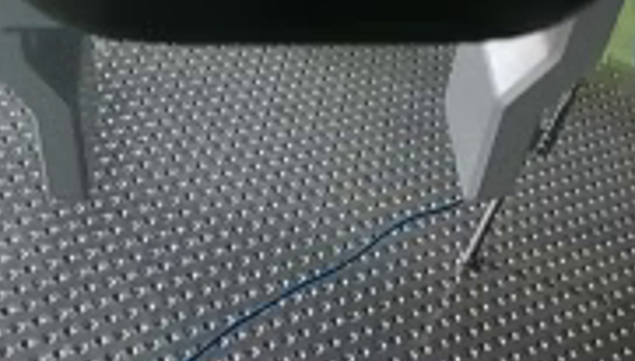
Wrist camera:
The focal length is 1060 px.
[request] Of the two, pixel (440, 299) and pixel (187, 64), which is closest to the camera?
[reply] pixel (440, 299)
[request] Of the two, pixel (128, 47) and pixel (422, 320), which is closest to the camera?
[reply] pixel (422, 320)
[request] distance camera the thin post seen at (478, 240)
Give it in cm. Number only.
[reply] 79.1
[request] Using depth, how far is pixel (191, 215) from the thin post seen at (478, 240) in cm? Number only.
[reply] 20.9
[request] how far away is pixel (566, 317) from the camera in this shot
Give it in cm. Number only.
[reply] 78.4
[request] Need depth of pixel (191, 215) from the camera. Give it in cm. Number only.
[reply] 75.3
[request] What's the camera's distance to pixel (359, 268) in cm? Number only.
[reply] 76.1
